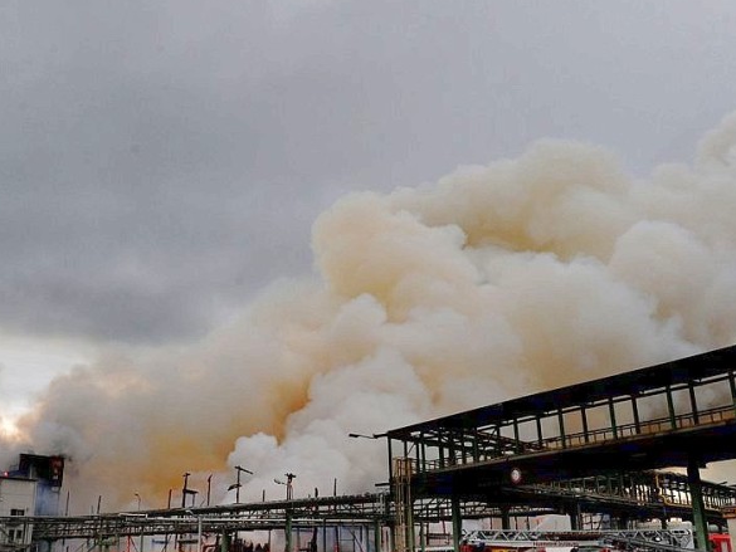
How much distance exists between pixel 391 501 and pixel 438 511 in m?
9.97

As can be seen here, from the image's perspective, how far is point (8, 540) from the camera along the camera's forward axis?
224ft

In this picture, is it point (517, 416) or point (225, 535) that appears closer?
point (517, 416)

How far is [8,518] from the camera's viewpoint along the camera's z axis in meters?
62.5

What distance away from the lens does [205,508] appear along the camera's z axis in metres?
63.4

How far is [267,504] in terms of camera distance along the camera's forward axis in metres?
60.2

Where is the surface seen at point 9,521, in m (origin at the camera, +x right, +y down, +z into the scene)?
(-32.70, 22.38, 65.10)

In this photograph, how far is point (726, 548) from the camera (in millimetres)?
44027

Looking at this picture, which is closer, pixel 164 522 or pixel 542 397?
pixel 542 397

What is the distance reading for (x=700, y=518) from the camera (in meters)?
33.0

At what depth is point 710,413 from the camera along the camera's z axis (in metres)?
35.4

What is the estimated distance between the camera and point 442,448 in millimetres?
49245

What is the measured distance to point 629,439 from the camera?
3633 cm

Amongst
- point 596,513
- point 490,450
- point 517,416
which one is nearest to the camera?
point 517,416

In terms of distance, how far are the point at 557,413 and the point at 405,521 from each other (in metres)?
13.9

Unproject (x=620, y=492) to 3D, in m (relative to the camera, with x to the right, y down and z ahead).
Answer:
(21.73, 18.68, 64.18)

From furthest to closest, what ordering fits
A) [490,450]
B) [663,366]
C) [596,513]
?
[596,513], [490,450], [663,366]

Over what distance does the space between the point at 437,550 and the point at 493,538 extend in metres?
39.1

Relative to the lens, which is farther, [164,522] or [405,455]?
[164,522]

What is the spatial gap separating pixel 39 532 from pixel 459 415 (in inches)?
2073

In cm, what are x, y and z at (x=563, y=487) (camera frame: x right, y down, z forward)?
(1605, 1747, 6125)

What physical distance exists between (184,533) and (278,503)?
20045 mm

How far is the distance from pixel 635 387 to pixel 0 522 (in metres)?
60.6
